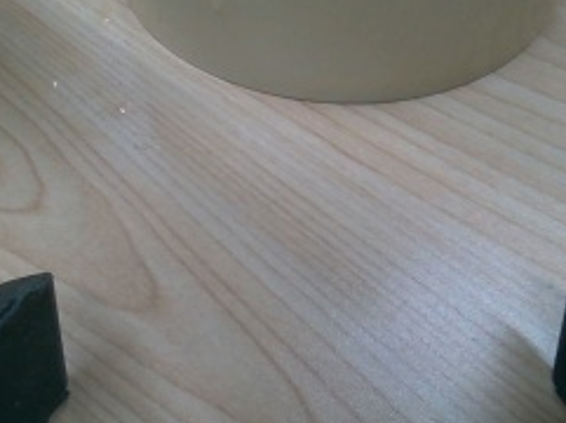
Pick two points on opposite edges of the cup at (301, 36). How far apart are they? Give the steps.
True size ~ 9.7 cm
Endpoints: (156, 36), (534, 36)
Apparent size = 534 - 156 = 378 px
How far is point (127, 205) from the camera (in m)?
0.11
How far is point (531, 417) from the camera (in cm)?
9.3
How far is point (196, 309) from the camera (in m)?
0.10
